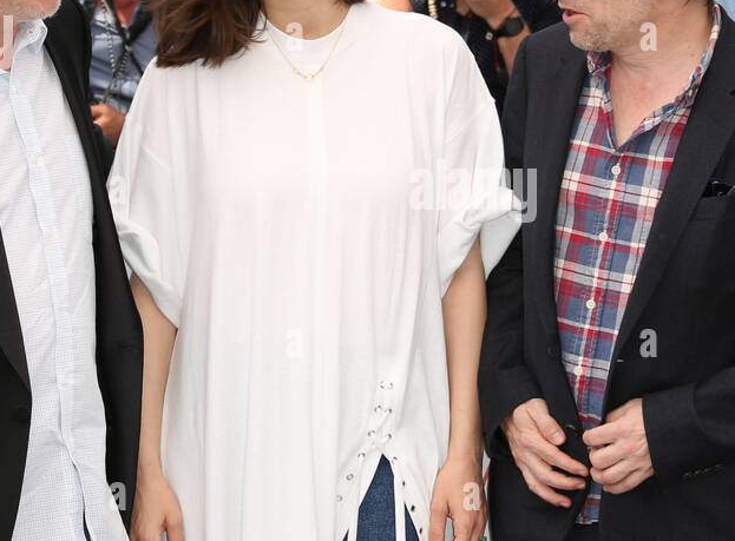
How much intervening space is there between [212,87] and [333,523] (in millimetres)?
706

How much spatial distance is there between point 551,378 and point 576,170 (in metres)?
0.32

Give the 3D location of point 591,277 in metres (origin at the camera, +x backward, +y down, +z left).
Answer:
(-2.57, 0.01, -0.34)

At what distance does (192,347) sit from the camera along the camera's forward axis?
2.70 metres

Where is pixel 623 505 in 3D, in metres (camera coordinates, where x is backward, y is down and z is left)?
(-2.54, 0.35, -0.38)

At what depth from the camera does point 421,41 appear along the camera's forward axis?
2.74 meters

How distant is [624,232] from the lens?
2547 millimetres

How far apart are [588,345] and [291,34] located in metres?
0.69

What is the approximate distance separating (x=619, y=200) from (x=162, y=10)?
31.3 inches

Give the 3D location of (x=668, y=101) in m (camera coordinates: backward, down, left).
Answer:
(-2.54, -0.25, -0.45)

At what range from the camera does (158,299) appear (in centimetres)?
270

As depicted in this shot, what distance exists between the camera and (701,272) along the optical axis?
8.11 ft

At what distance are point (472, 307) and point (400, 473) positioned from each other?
11.7 inches

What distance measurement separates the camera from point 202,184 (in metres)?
2.68

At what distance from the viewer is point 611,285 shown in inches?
101

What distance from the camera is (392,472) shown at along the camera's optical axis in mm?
2669

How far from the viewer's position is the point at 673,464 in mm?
2472

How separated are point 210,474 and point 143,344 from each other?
23cm
